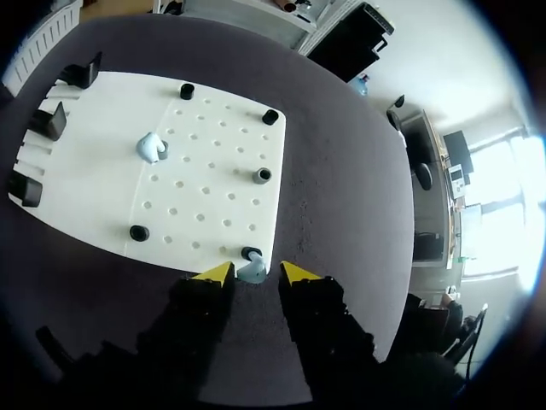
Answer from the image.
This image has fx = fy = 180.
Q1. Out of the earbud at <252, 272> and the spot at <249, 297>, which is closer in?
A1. the earbud at <252, 272>

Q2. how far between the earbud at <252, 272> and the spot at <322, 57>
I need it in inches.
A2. 61.2 inches

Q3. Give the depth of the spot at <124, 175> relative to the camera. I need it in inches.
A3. 4.1 inches

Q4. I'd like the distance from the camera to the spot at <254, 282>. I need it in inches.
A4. 3.9 inches

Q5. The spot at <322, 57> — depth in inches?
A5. 40.5 inches

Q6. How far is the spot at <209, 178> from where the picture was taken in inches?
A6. 5.2 inches

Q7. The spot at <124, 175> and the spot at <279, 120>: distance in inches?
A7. 5.9 inches

